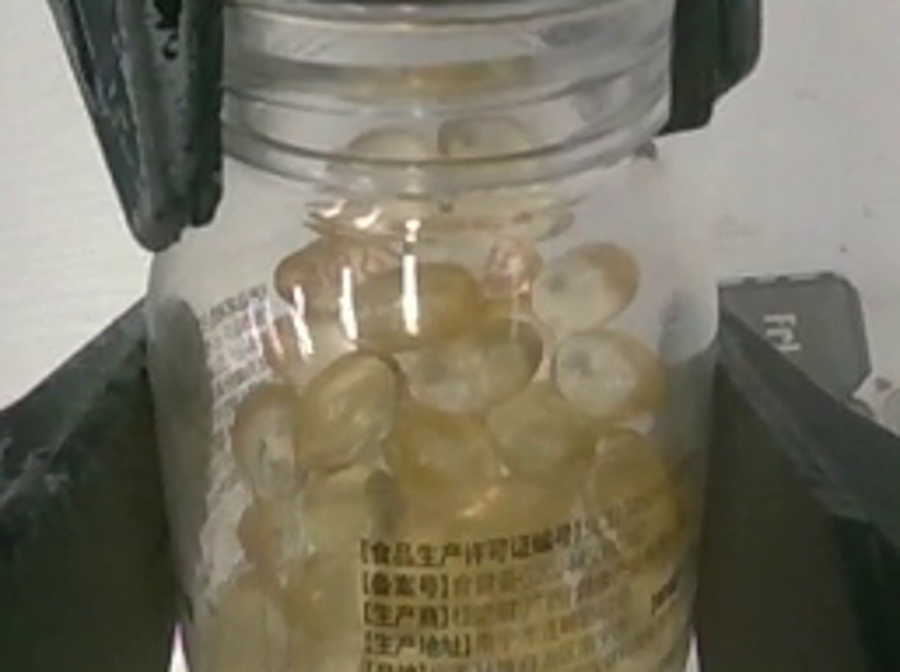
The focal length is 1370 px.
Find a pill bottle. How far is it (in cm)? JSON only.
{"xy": [435, 316], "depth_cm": 10.2}
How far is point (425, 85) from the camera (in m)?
0.095
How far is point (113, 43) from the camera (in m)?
0.100
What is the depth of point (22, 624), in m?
0.084
